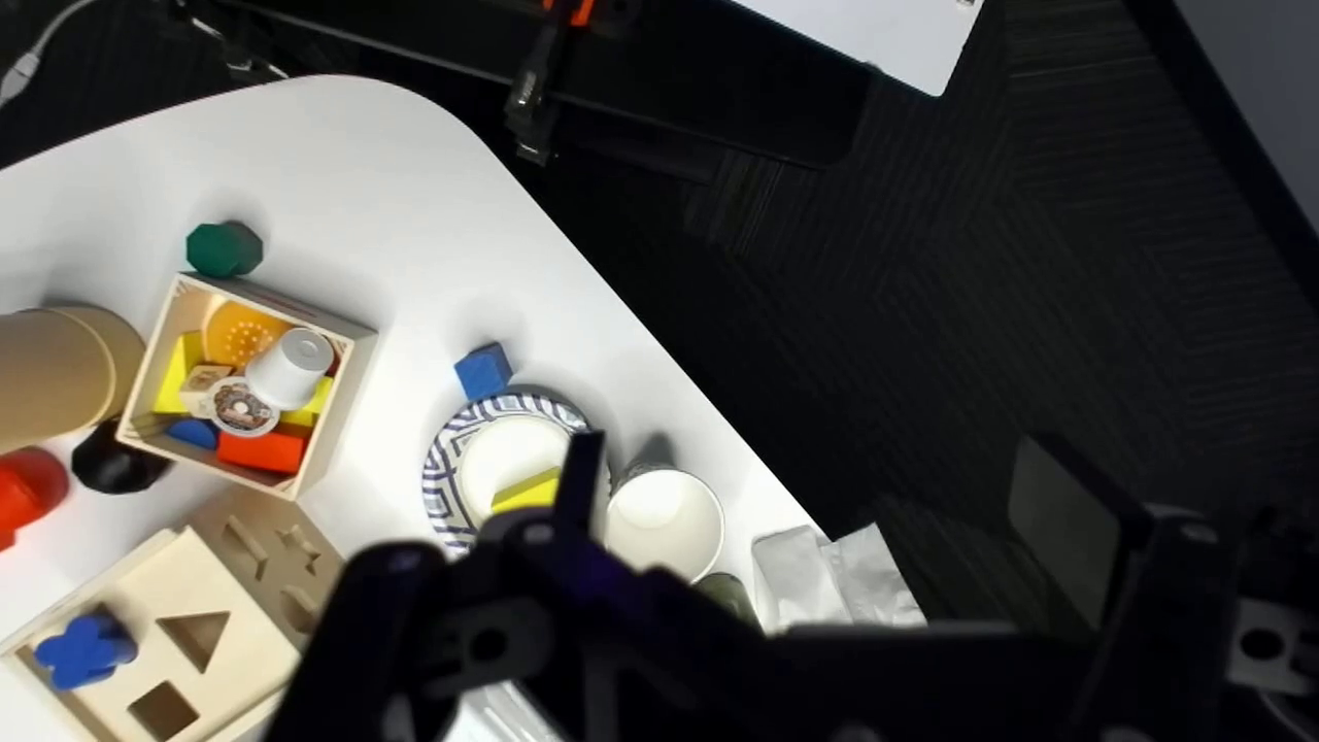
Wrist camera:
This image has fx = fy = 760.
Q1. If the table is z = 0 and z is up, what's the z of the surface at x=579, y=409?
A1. 0mm

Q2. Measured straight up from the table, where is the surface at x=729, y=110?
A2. 146mm

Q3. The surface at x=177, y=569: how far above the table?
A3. 136mm

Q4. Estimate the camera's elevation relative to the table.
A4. 639mm

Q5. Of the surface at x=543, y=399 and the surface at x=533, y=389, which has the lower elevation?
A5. the surface at x=533, y=389

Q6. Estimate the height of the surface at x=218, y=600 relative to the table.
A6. 136mm

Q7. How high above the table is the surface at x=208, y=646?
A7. 134mm

